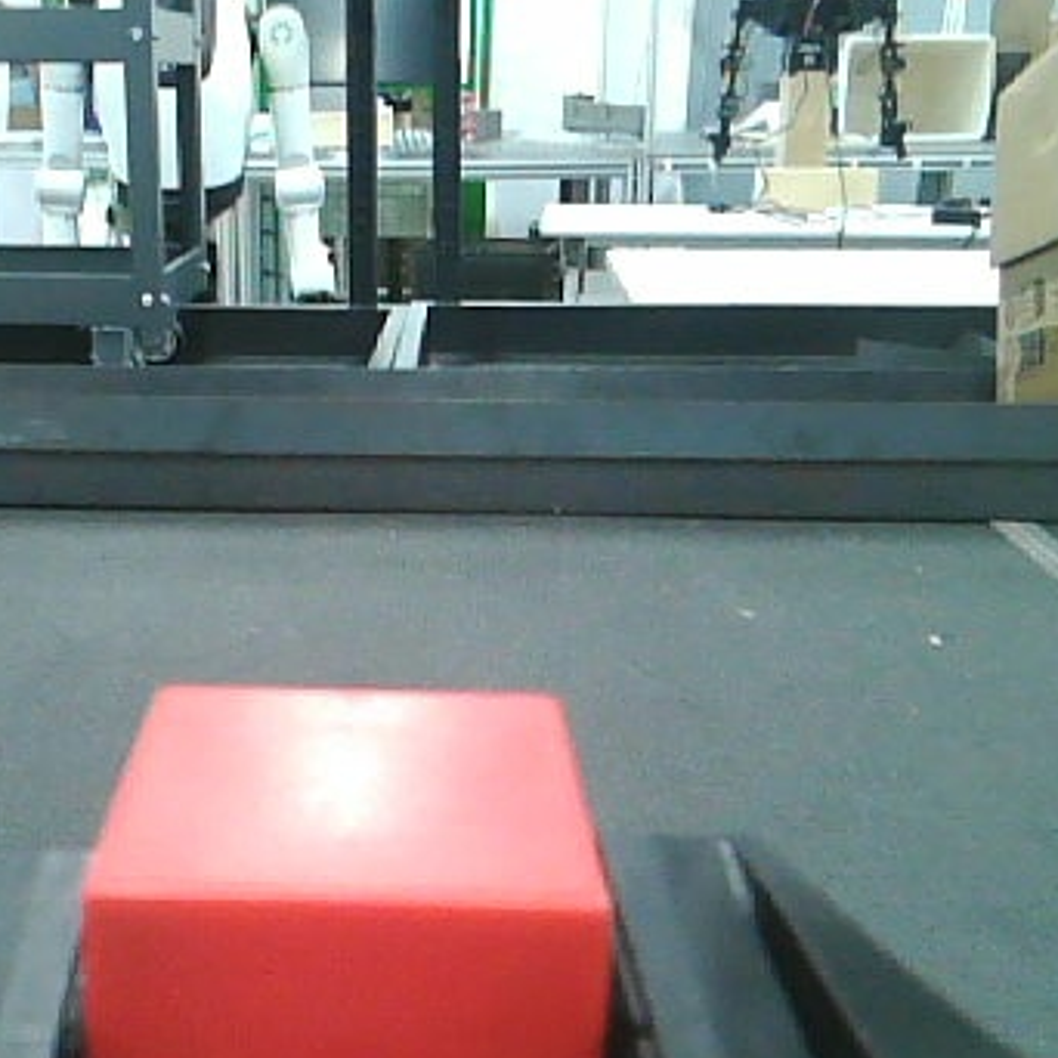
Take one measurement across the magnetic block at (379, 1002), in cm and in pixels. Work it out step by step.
True size ~ 3.1 cm
Endpoints: (81, 1002), (614, 1002)
Size in pixels = 614 - 81 = 533 px
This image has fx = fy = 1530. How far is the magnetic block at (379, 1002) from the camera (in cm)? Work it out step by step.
Distance = focal length * true size / size in pixels = 1530 * 3.1 / 533 = 8.9 cm
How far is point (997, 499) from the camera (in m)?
0.960
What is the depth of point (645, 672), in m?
0.759
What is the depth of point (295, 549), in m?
0.945
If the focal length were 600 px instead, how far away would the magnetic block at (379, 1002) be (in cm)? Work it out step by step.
Distance = focal length * true size / size in pixels = 600 * 3.1 / 533 = 3.5 cm
